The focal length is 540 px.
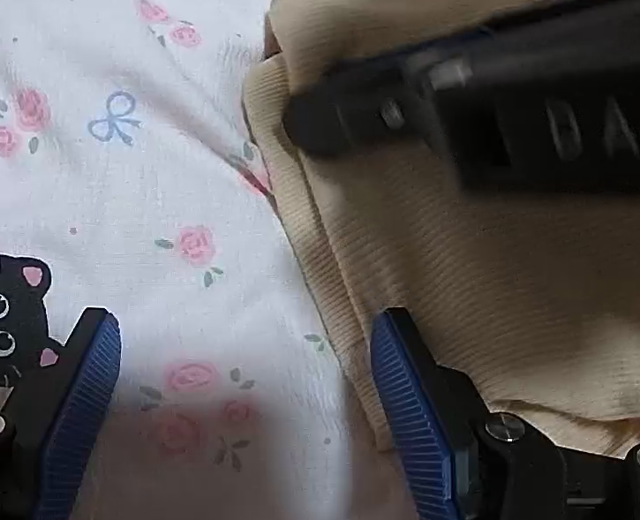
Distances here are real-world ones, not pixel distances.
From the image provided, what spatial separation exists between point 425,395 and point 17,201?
0.330 ft

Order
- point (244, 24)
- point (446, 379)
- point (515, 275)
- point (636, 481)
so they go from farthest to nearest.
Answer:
point (244, 24), point (515, 275), point (446, 379), point (636, 481)

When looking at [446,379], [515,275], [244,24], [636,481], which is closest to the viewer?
[636,481]

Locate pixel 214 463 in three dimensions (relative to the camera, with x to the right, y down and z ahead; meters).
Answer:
(-0.020, 0.042, 0.103)

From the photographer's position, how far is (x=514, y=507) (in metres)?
0.066

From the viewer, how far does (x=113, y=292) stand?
0.113 m

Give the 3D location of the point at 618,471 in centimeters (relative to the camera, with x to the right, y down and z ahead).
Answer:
(5.0, 3.6, 7.5)

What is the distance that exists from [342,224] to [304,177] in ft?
0.053

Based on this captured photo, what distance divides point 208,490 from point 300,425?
24 mm

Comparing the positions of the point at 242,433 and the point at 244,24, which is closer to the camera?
the point at 242,433

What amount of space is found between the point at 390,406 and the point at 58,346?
0.070 meters

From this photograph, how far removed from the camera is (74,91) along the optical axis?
126 millimetres

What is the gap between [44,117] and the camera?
0.122 meters

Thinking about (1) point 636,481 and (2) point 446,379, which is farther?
(2) point 446,379

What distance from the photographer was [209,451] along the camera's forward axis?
0.342 ft

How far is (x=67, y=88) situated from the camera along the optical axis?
0.411ft

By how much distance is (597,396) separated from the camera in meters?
0.112

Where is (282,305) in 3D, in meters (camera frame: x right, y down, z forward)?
(-0.008, 0.010, 0.122)

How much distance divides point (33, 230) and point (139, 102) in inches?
1.71

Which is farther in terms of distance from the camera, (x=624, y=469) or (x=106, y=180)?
(x=106, y=180)

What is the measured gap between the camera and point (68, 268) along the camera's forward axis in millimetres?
112

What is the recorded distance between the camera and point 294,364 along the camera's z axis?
0.381 feet

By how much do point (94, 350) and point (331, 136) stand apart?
0.235ft
